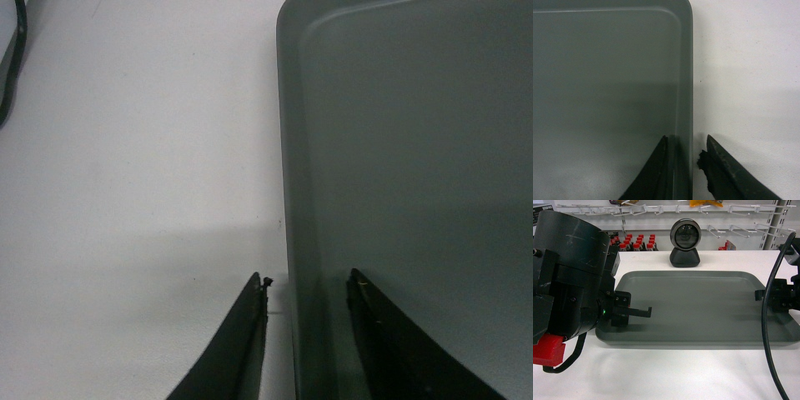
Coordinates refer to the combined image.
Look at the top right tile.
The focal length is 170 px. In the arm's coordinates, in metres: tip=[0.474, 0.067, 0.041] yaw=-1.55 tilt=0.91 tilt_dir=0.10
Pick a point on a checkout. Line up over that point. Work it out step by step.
Checkout: pixel (750, 83)
Where the gripper would land: (683, 140)
Gap right in the image ≈ 0.050 m
Gap up in the image ≈ 0.043 m
Image right, in the arm's axes = (cos(yaw), sin(yaw)) = (cos(-1.55), sin(-1.55)) = (0.021, -1.000)
Image up, in the arm's axes = (-sin(yaw), cos(yaw)) = (1.000, 0.021)
Move = gap right · image right + gap up · image up = 0.050 · (0.021, -1.000) + 0.043 · (1.000, 0.021) = (0.044, -0.049) m
Goal = tip + move = (0.474, 0.067) + (0.044, -0.049) = (0.518, 0.018) m
Distance to move = √(0.044² + (-0.049)²) = 0.066 m
Already lined up (within 0.02 m)? 0.066 ≥ 0.02, so no
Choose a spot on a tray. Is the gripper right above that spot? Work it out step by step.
Tray: pixel (607, 83)
Where the gripper would land: (683, 140)
Gap right in the image ≈ -0.054 m
Gap up in the image ≈ 0.040 m
Image right, in the arm's axes = (cos(yaw), sin(yaw)) = (cos(-1.55), sin(-1.55)) = (0.021, -1.000)
Image up, in the arm's axes = (-sin(yaw), cos(yaw)) = (1.000, 0.021)
Move = gap right · image right + gap up · image up = -0.054 · (0.021, -1.000) + 0.040 · (1.000, 0.021) = (0.039, 0.055) m
Goal = tip + move = (0.474, 0.067) + (0.039, 0.055) = (0.513, 0.122) m
Distance to move = √(0.039² + 0.055²) = 0.067 m
Lined up (within 0.02 m)? 0.067 ≥ 0.02, so no
